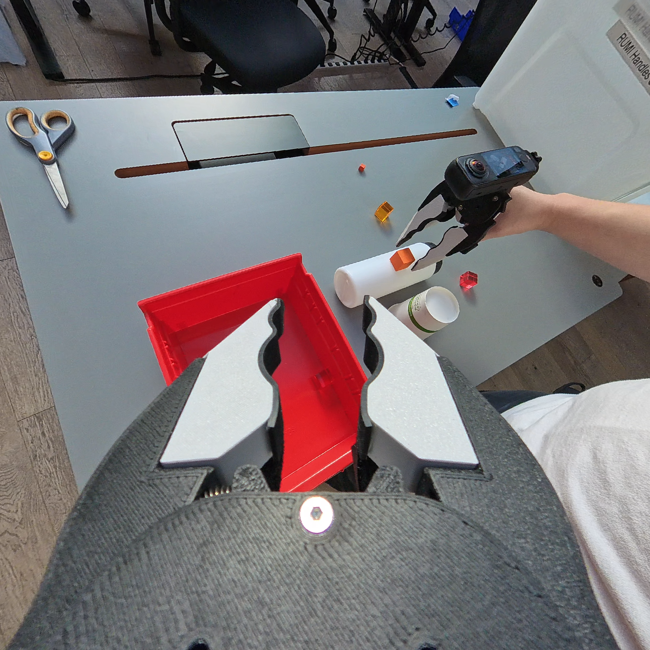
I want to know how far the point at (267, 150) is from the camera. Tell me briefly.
In this image, the depth of the point at (267, 150) is roughly 56.1 cm.
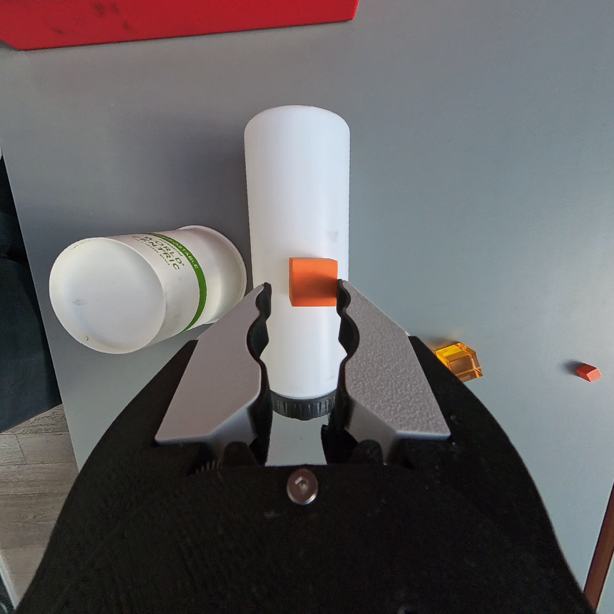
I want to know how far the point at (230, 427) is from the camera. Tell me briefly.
In this image, the depth of the point at (230, 427) is roughly 6.5 cm.
